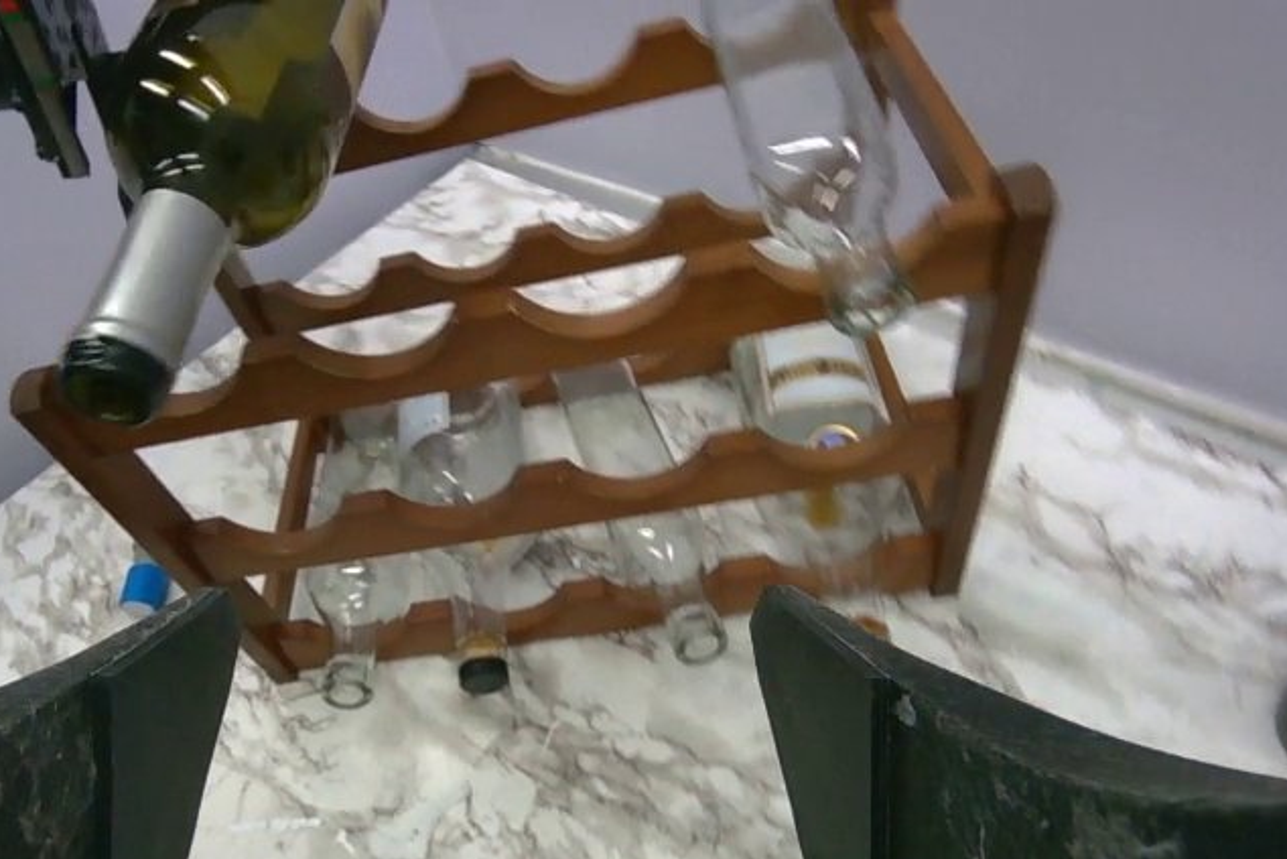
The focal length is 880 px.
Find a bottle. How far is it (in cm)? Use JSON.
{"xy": [800, 100], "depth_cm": 36.9}
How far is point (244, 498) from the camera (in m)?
0.703
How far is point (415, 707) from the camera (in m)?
0.550
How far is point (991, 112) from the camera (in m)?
0.542
